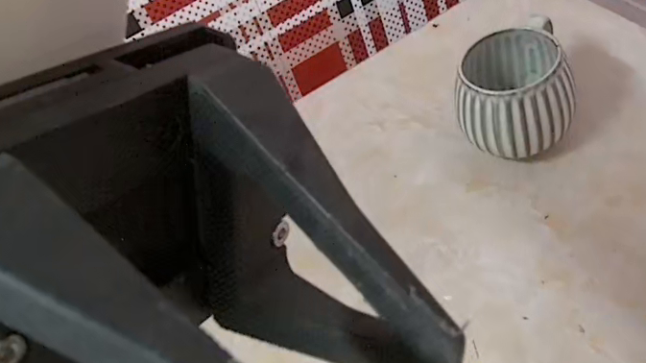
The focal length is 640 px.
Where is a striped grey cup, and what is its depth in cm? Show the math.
Pixel: (503, 101)
Edge pixels: (490, 33), (537, 153)
Span in the image = sqrt((537 - 490)**2 + (153 - 33)**2) = 129 px
Actual span ~ 11.2 cm
Depth = focal length * actual span / span in the image = 640 * 11.2 / 129 = 55.6 cm
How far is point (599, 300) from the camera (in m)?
0.456
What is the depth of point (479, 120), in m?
0.537
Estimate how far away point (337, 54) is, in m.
0.809
